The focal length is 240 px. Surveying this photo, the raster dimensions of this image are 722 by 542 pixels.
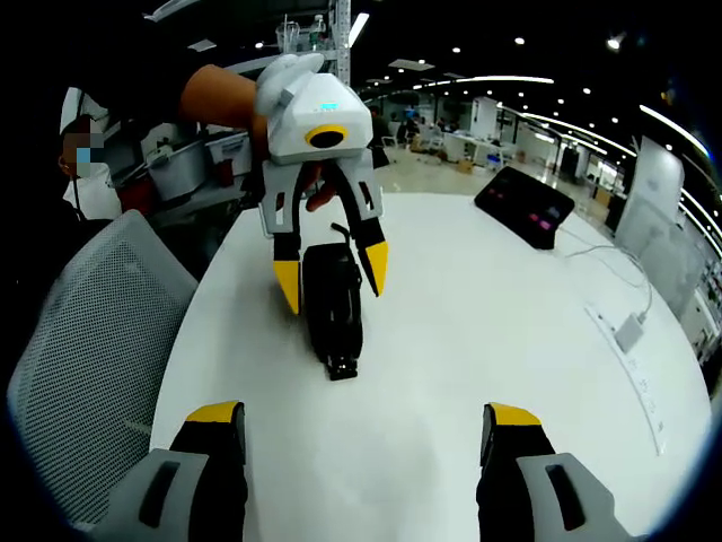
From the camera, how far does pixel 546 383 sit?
173mm

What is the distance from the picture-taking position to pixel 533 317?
0.238 meters

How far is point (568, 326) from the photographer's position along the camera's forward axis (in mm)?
221

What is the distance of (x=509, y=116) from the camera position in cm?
358.6

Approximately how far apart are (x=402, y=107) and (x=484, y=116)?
188.3 cm

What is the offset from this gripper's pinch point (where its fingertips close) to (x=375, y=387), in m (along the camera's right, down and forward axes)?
(0.005, 0.024, 0.066)

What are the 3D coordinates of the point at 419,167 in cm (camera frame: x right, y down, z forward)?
(90.1, -197.2, 350.3)

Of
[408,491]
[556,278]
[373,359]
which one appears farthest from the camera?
[556,278]

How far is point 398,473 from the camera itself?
13.3 centimetres

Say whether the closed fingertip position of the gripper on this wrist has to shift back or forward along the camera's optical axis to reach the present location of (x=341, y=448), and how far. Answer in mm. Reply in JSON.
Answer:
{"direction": "forward", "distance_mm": 24}

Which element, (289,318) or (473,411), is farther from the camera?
(289,318)

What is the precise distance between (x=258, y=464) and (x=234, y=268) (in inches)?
11.18

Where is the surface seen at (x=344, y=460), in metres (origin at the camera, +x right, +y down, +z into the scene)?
(-0.014, 0.127, 0.142)

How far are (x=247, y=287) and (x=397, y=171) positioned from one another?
3592 millimetres

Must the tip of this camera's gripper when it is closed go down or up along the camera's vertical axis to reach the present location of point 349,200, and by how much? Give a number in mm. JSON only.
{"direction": "up", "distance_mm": 137}

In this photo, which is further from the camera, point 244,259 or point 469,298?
point 244,259

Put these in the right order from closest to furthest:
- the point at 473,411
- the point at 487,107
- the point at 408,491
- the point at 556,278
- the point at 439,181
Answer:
the point at 408,491 → the point at 473,411 → the point at 556,278 → the point at 439,181 → the point at 487,107

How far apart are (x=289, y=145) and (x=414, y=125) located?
527.6cm

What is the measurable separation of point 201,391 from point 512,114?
6.254 meters

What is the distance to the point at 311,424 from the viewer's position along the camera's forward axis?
0.165m

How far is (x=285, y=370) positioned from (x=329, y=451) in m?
0.085

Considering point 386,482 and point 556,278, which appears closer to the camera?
point 386,482

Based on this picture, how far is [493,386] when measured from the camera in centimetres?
18.1

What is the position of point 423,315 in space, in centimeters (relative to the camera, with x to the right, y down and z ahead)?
(6.4, 3.0, 25.2)

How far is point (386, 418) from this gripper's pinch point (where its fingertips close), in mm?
62

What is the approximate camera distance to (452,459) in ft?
0.452

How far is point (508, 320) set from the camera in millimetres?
239
